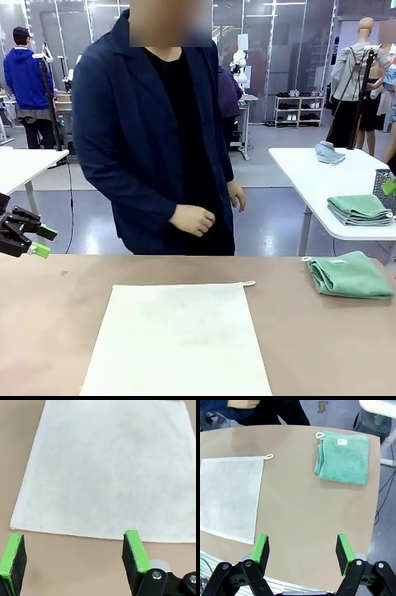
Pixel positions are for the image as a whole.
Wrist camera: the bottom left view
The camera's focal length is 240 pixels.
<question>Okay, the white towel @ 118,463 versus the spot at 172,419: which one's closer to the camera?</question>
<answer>Looks like the white towel @ 118,463.</answer>
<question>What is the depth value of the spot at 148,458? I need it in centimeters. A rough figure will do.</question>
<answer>46 centimeters, roughly.</answer>
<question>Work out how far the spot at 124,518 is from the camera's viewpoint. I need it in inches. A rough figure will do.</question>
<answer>Maybe 15 inches.</answer>
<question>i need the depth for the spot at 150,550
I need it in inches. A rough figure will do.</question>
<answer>Roughly 15 inches.</answer>
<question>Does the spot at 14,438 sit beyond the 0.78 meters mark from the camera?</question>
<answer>No.</answer>
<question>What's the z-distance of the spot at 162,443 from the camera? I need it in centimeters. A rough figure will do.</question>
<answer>Maybe 48 centimeters.</answer>
